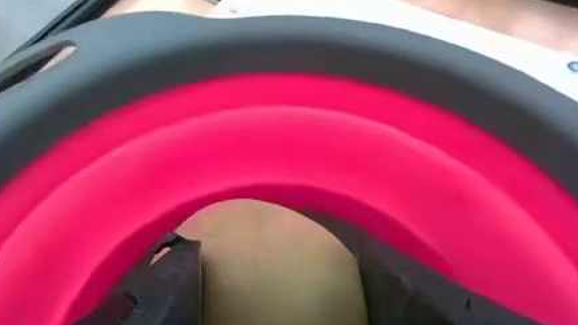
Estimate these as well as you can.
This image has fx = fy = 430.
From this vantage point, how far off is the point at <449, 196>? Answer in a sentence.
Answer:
The estimated depth of the point at <449, 196> from the camera is 14 centimetres.
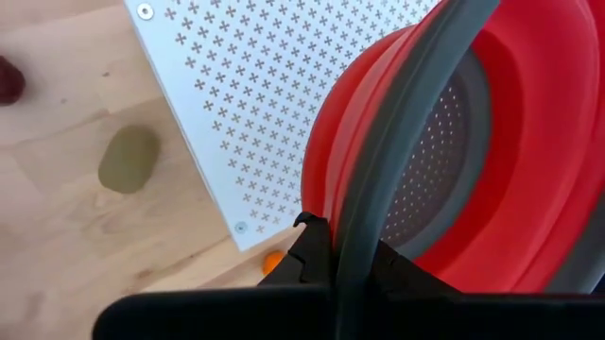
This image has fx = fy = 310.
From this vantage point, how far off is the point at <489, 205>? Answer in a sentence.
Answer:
The estimated depth of the point at <489, 205> from the camera is 19 centimetres.
